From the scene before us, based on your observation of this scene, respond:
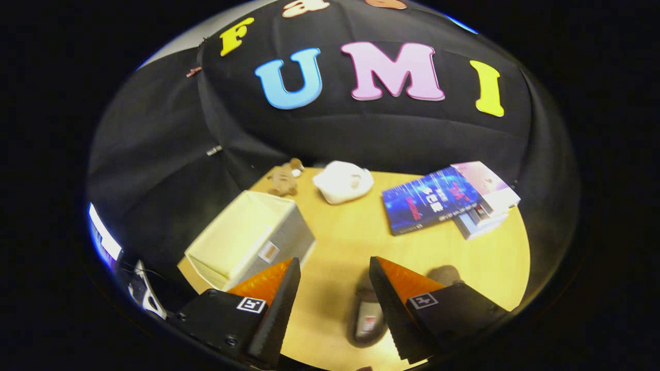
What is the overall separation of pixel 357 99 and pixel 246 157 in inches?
30.55

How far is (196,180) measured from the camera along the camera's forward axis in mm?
759

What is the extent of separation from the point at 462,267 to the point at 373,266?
338 millimetres

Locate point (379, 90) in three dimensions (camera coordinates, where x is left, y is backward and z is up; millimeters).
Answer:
(-164, -503, 429)

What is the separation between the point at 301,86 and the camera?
22.49 inches

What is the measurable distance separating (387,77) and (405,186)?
1.507 ft

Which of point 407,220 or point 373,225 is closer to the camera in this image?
point 407,220

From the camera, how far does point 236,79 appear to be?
1.929 ft

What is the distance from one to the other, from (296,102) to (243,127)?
1.345ft

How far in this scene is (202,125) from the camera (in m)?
0.742

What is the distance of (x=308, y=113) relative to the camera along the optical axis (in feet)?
2.165

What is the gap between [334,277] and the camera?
1.178 ft

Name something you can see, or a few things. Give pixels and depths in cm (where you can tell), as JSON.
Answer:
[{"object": "shoe", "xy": [368, 317]}, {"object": "plush toy", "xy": [285, 178], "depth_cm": 68.3}, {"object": "storage box", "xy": [250, 239], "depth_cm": 45.3}]

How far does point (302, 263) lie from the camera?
1.331 feet

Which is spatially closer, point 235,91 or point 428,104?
point 428,104

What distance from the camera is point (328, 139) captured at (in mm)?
730

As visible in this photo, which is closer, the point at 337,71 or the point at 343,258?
the point at 343,258

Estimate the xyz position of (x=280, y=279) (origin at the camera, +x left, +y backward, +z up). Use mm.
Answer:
(39, -101, -71)
